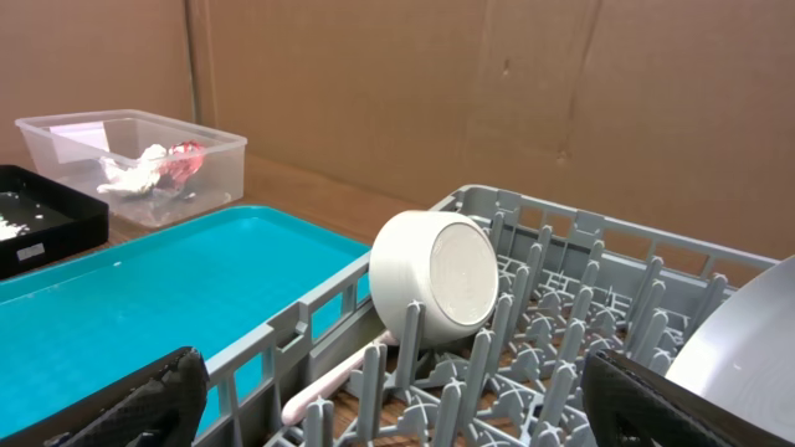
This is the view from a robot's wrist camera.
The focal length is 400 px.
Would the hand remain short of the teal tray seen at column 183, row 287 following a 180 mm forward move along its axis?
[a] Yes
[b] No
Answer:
a
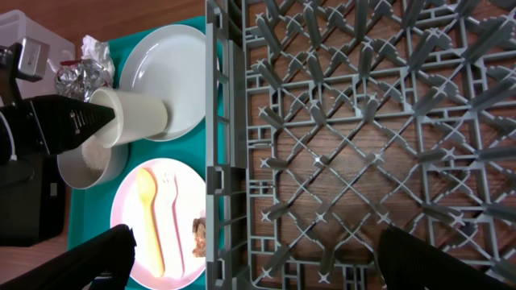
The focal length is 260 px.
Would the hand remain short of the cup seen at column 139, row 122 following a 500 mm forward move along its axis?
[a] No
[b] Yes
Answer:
a
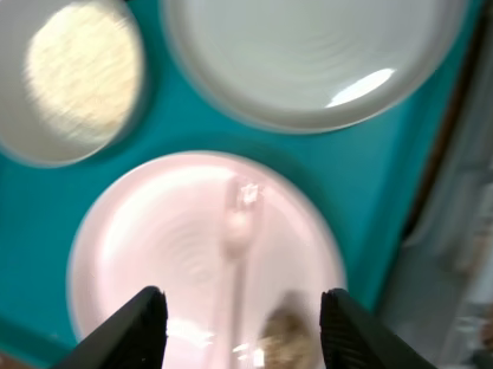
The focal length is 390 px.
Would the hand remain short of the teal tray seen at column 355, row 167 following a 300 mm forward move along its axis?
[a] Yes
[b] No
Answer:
b
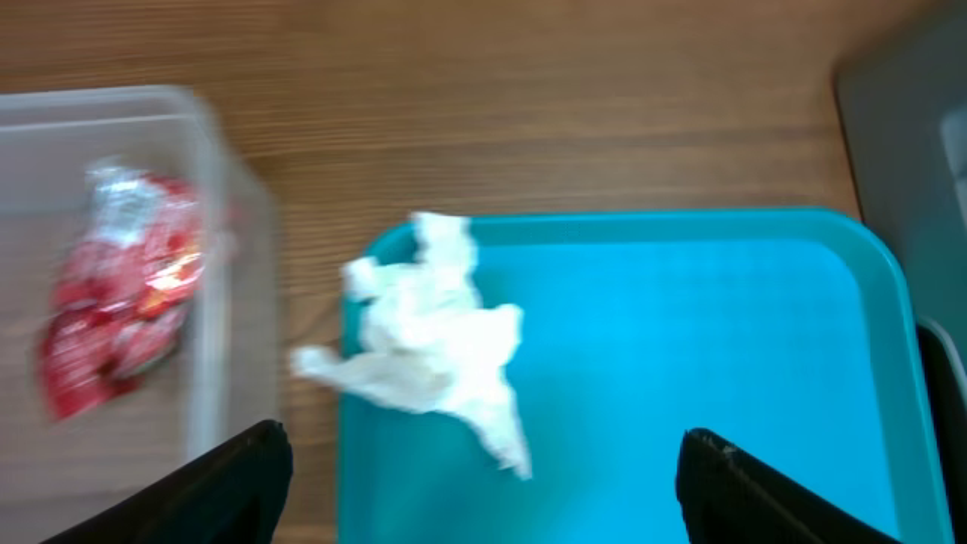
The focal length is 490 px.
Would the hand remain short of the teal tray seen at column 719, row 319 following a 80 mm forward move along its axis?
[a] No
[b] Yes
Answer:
b
